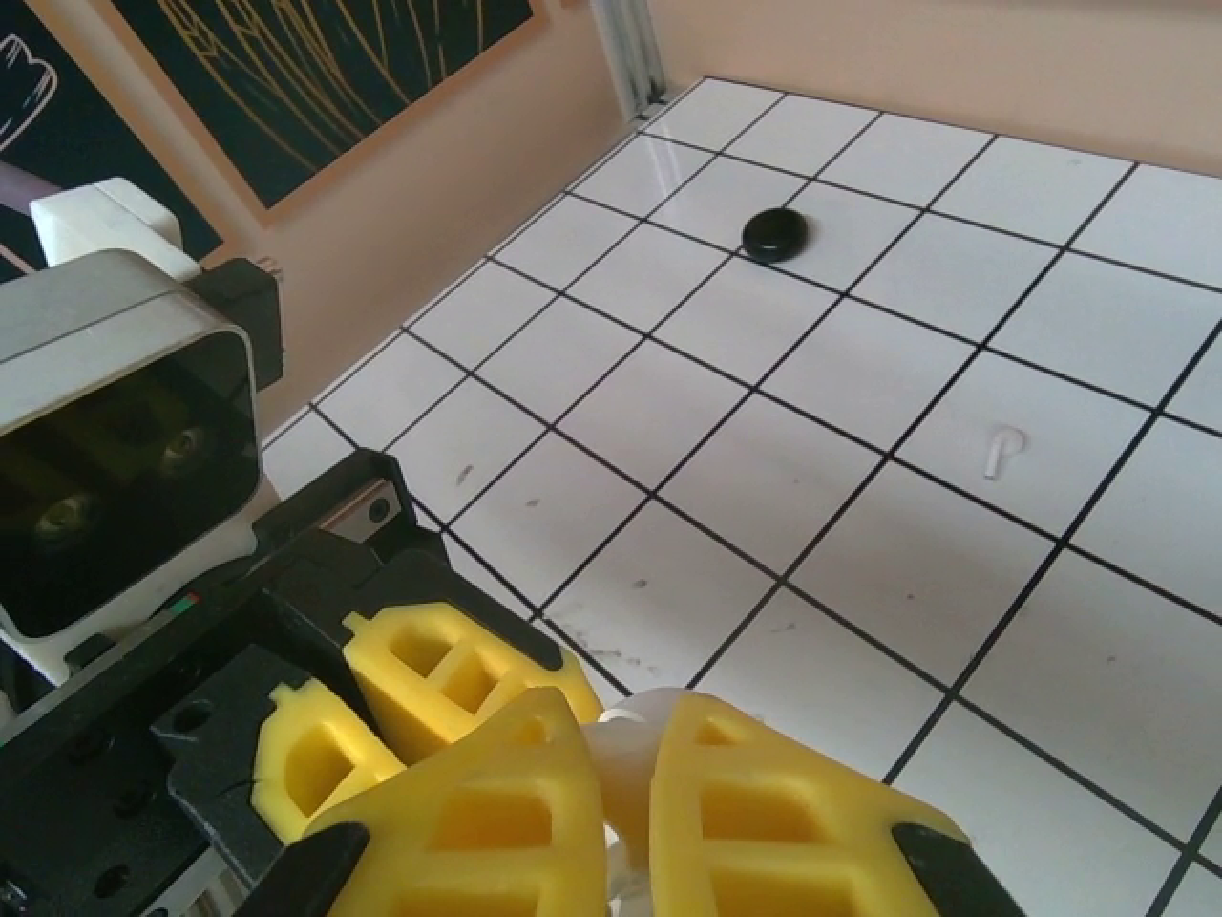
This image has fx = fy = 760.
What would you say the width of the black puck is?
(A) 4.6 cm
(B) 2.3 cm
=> A
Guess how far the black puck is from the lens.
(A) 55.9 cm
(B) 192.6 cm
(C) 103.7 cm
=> A
